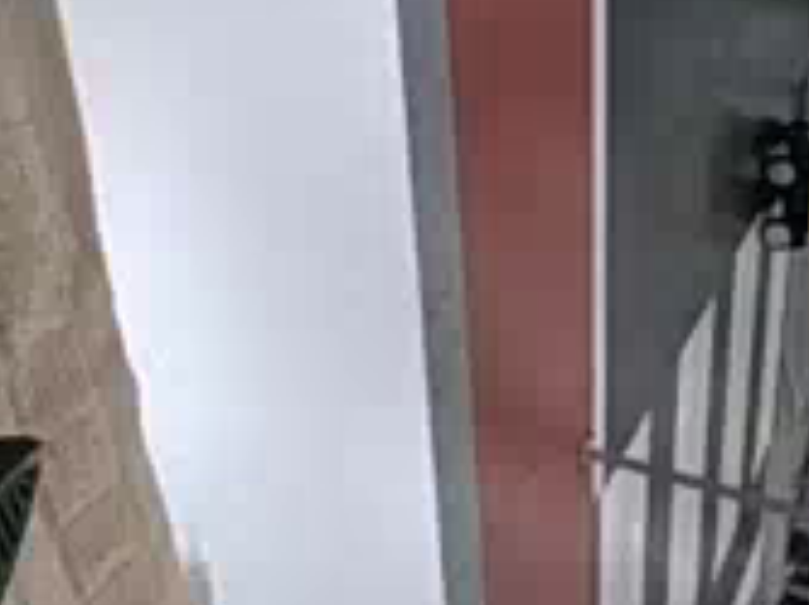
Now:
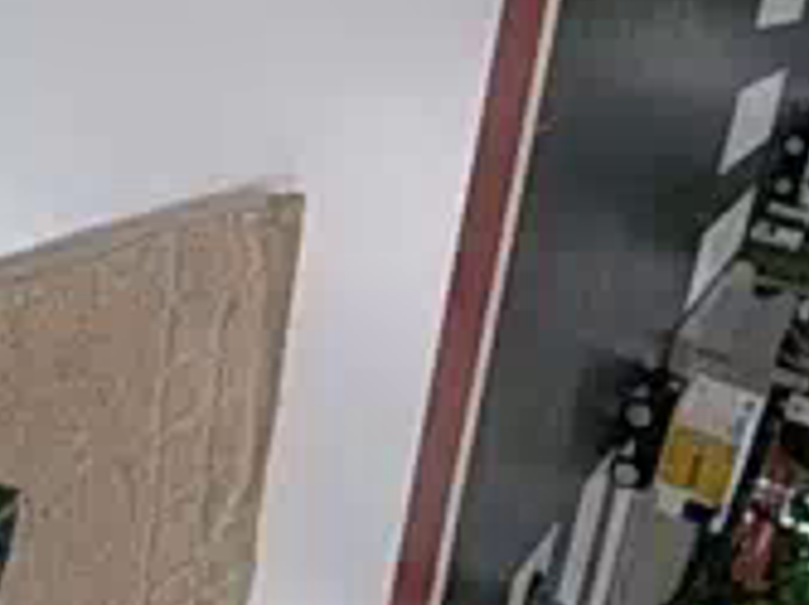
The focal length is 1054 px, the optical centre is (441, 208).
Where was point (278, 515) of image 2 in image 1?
[169, 305]
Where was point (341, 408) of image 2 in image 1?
[244, 141]
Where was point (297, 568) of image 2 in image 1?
[242, 376]
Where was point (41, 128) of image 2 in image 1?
out of view
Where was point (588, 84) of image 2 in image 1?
out of view
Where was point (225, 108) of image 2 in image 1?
out of view
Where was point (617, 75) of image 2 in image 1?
out of view
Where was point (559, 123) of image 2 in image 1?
out of view
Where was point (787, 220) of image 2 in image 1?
out of view
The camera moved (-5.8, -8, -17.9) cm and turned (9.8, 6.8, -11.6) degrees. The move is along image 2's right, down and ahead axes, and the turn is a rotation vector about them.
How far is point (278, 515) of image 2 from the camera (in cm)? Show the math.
Match in image 1: (169, 305)
Lens distortion: small
Corrected for the turn = (169, 305) rotated by (-9.8, -6.8, 11.6) degrees = (-12, 424)
Parallax in x = -12 - 278 = -290 px
Pixels from centre = -12 - 441 = -453 px
Depth = (focal length * move right - pixels from centre * move ahead) / parallax = (1054 * (-5.8) - (-453) * (-17.9)) / (-290) = (-6113.2 - 8108.7) / (-290) = -14221.9 / (-290) = 49.0 cm
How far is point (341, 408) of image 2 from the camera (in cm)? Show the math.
Match in image 1: (244, 141)
Lens distortion: small
Corrected for the turn = (244, 141) rotated by (-9.8, -6.8, 11.6) degrees = (111, 269)
Parallax in x = 111 - 341 = -230 px
Pixels from centre = 111 - 441 = -330 px
Depth = (focal length * move right - pixels from centre * move ahead) / parallax = (1054 * (-5.8) - (-330) * (-17.9)) / (-230) = (-6113.2 - 5907) / (-230) = -12020.2 / (-230) = 52.3 cm
